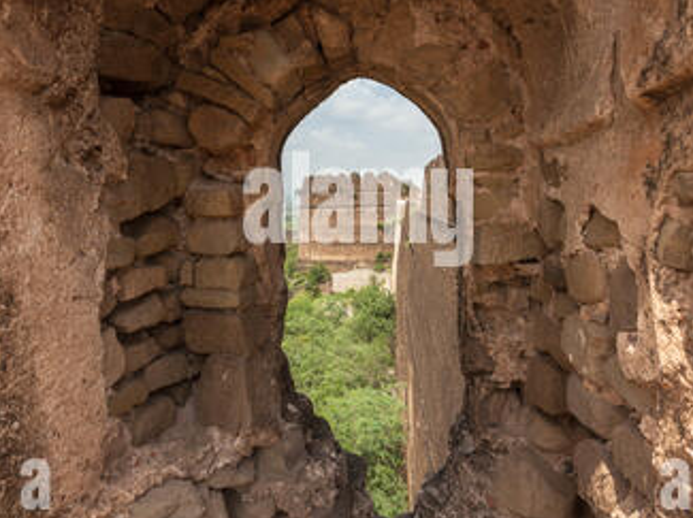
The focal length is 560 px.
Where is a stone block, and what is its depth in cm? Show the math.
Location: (532, 489)
Endpoints: (495, 465), (574, 514)
Apparent size = √((574 − 495)² + (514 − 465)²) = 93 px
Actual size ≈ 29.9 cm
Distance = focal length × actual size ÷ apparent size = 560 × 29.9 ÷ 93 = 180.0 cm
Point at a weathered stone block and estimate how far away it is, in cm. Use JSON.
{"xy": [602, 487], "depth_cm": 151.7}
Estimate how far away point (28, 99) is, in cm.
144.8
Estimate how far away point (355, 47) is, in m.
1.909
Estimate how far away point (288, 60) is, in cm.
187.9
